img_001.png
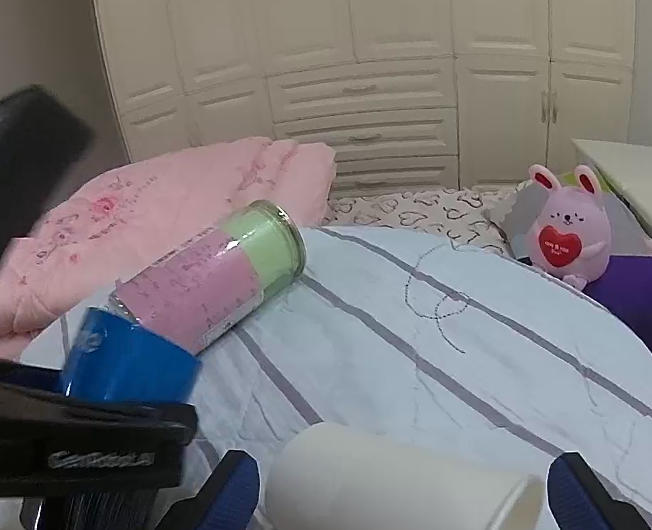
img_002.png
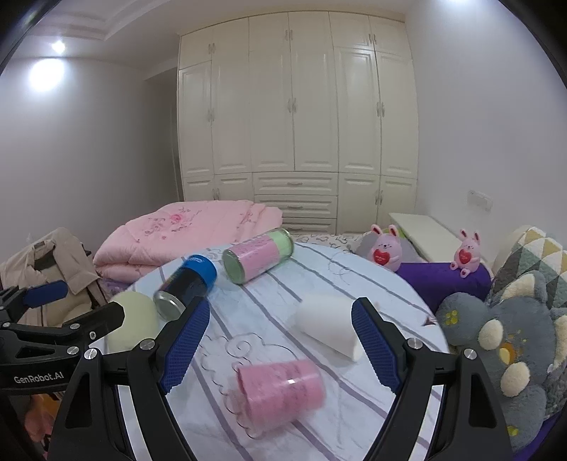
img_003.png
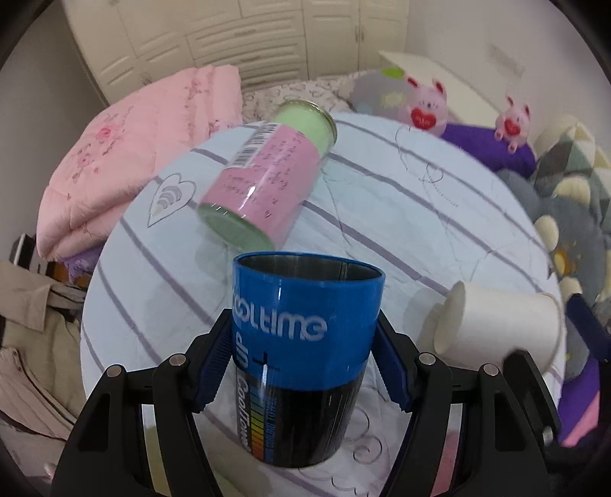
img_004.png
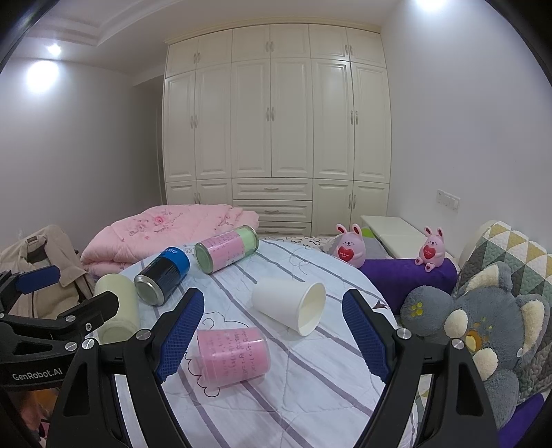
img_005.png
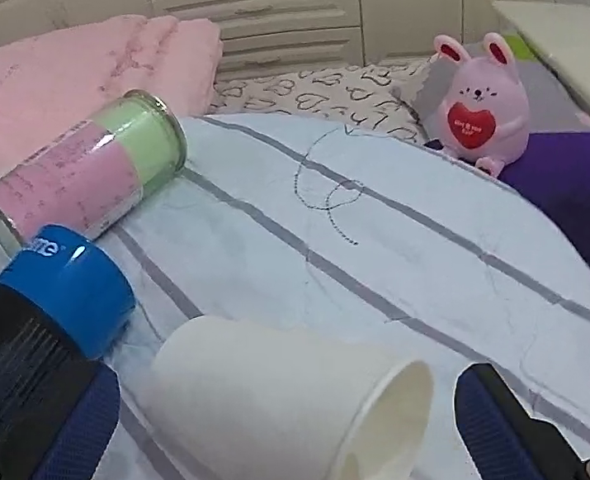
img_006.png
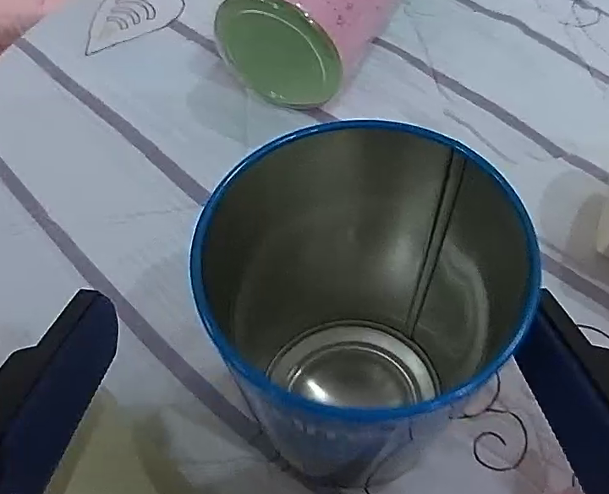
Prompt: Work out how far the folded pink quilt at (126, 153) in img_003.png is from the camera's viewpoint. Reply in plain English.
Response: Roughly 55.5 centimeters from the viewpoint.

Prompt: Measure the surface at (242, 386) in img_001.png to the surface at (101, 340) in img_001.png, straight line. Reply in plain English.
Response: I get 11.1 centimeters.

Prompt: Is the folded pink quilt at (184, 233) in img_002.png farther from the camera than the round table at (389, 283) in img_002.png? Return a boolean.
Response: true

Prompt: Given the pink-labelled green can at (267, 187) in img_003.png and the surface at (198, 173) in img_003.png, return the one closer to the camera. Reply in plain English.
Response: Looks like the pink-labelled green can at (267, 187) in img_003.png.

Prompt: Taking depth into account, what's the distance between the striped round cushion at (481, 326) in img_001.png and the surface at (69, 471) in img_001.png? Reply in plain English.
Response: Just about 23.6 centimeters.

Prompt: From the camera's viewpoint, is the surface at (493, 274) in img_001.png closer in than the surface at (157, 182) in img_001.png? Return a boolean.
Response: true

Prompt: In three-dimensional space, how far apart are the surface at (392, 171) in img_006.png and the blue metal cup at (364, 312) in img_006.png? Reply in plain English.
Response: Somewhere around 5.8 centimeters.

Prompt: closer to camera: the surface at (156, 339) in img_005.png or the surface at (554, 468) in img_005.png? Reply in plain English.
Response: It looks like the surface at (554, 468) in img_005.png is nearer.

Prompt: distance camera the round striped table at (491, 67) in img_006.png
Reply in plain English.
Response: Roughly 25.6 centimeters.

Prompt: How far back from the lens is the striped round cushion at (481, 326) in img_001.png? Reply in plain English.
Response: It's about 25.8 centimeters away.

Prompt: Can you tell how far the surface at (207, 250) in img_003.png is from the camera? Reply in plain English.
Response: The camera is 19.5 centimeters from the surface at (207, 250) in img_003.png.

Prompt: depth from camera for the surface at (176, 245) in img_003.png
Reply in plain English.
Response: It's about 20.0 centimeters away.

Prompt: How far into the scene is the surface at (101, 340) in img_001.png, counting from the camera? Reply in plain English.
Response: Maybe 16.2 centimeters.

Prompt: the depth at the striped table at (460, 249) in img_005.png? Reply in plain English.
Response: It's 26.7 centimeters away.

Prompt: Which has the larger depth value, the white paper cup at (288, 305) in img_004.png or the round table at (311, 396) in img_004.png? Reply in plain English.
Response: The white paper cup, it's more distant.

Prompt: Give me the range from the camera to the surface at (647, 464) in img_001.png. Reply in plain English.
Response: Somewhere near 15.0 centimeters.

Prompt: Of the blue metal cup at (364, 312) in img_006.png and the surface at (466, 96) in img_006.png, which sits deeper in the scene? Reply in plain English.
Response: It would be the surface at (466, 96) in img_006.png.

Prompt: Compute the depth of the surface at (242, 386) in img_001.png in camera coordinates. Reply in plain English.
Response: Maybe 25.5 centimeters.

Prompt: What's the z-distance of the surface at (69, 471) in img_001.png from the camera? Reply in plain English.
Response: 8.8 centimeters or so.

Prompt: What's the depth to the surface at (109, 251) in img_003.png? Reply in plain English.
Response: I'd say 20.7 centimeters.

